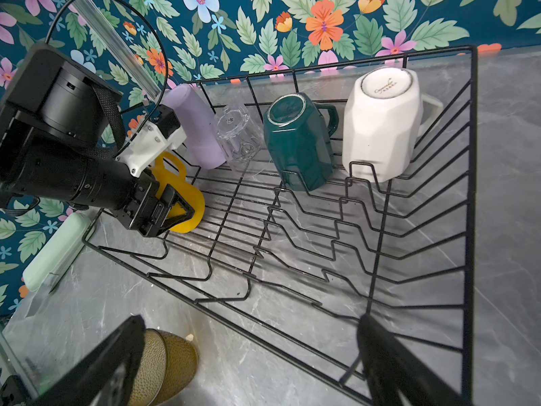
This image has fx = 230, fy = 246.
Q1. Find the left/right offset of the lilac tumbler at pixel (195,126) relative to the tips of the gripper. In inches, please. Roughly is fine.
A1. About 3 in left.

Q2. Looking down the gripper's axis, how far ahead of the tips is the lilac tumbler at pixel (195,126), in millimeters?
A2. 324 mm.

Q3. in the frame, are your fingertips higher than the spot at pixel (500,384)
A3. Yes.

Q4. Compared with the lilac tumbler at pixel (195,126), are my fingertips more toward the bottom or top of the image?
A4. The fingertips are nearer the bottom of the image than the lilac tumbler at pixel (195,126).

